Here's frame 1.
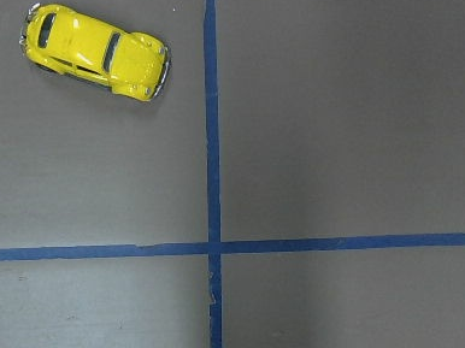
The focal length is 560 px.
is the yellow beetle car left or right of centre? left
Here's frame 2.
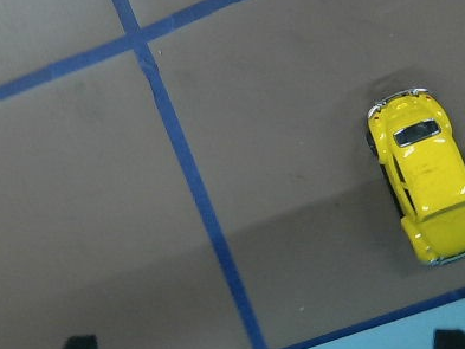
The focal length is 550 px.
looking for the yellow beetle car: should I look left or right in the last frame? right
